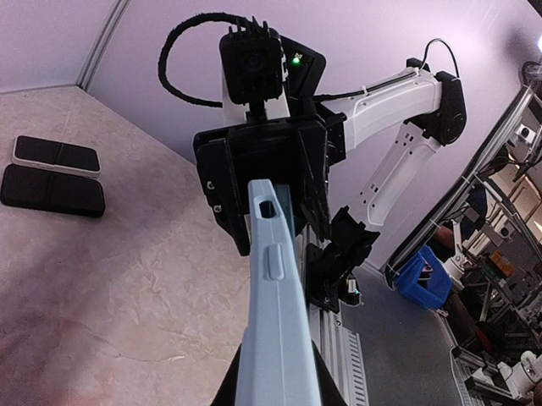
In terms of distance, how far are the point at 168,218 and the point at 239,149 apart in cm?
29.6

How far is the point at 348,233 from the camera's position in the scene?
20.80 inches

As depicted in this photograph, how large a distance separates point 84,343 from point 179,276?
166mm

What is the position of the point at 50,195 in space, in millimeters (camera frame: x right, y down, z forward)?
(-285, -10, 312)

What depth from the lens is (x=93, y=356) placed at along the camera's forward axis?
0.214 meters

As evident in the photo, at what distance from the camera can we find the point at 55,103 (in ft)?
1.640

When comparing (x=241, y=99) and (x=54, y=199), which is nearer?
(x=241, y=99)

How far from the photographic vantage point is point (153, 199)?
18.64 inches

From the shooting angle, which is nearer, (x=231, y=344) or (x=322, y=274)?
(x=231, y=344)

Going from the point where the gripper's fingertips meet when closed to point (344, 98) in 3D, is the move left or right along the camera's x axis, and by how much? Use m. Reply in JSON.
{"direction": "right", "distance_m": 0.087}

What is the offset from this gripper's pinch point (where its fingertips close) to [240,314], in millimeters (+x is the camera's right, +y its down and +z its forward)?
(-43, 97, 287)

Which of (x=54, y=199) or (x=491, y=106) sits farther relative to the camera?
(x=491, y=106)

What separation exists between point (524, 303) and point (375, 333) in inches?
133.35

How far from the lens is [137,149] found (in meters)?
0.572

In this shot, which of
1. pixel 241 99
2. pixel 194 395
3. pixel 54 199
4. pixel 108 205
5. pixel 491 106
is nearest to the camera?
pixel 241 99

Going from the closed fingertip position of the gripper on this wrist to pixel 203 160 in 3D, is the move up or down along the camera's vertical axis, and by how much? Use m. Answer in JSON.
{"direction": "up", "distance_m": 0.079}

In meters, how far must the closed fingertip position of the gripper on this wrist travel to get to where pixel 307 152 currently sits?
0.128

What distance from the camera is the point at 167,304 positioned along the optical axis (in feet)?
1.056

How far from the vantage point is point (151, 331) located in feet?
0.910

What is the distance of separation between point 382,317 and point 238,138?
0.551m

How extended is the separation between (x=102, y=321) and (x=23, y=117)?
0.421 m

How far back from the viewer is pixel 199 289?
0.375m

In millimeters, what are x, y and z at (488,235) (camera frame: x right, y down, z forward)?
(625, 93, 706)

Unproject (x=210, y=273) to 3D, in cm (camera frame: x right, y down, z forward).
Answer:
(-8.8, 10.0, 41.4)

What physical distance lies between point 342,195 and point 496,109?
493 millimetres

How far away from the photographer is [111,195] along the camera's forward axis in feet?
1.346

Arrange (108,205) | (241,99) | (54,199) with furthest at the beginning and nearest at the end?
(108,205) > (54,199) > (241,99)
